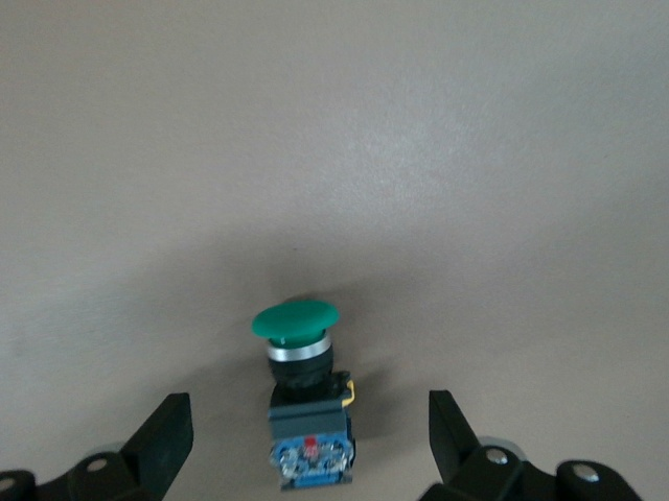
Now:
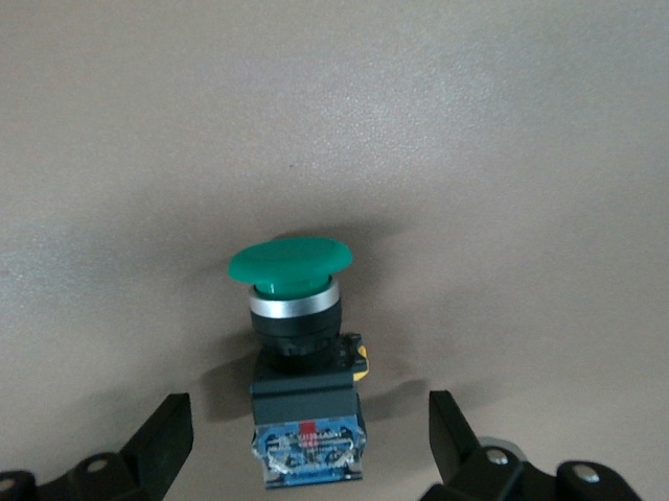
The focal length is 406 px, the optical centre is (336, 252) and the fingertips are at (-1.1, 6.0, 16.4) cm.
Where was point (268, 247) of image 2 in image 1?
[279, 310]
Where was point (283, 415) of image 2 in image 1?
[292, 432]
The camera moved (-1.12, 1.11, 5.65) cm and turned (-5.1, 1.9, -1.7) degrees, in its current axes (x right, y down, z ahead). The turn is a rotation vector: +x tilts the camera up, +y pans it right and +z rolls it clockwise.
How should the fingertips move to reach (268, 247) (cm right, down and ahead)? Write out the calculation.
In image 1: (279, 310)
Lens distortion: small
Without the rotation = (279, 310) rotated by (5.1, -1.9, 1.7) degrees = (265, 272)
Parallax in y = 272 - 247 = 25 px
Pixels from centre = 272 - 252 = 20 px
Depth = (focal length · move down - pixels from centre · move ahead) / parallax = (406 · 1.11 - 20 · 5.65) / 25 = (450.66 - 113) / 25 = 337.66 / 25 = 13.5 cm
Right of the camera = (x - centre x) · depth / focal length = (268 - 336) · 13.5 / 406 = -2.3 cm
Down from the camera = (y - centre y) · depth / focal length = (247 - 252) · 13.5 / 406 = -0.2 cm
From the fingertips = (right, down, depth) - fingertips = (-2.3, -0.2, 13.5) - (-1.1, 6.0, 16.4) = (-1.2, -6.2, -2.9) cm
Is that point where the fingertips would close? no
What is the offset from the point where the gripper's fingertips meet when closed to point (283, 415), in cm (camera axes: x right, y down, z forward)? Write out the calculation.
In image 1: (292, 432)
Lens distortion: small, but the shift is too small to rely on once the turn is undone
Depth ≈ 13.8 cm
Right of the camera = (x - centre x) · depth / focal length = (283 - 336) · 13.8 / 406 = -1.8 cm
Down from the camera = (y - centre y) · depth / focal length = (415 - 252) · 13.8 / 406 = 5.5 cm
From the fingertips = (right, down, depth) - fingertips = (-1.8, 5.5, 13.8) - (-1.1, 6.0, 16.4) = (-0.7, -0.5, -2.6) cm
Is that point where the fingertips would close? maybe
